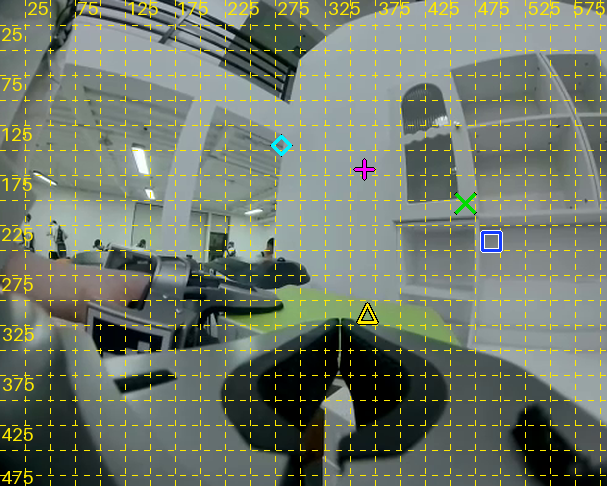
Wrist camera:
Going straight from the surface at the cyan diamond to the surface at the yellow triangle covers 234.3 centimeters.
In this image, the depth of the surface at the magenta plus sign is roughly 105.3 centimeters.
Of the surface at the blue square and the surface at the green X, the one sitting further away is the surface at the blue square.
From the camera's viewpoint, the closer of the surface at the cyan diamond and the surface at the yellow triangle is the surface at the yellow triangle.
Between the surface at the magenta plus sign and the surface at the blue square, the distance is 80.2 centimeters.
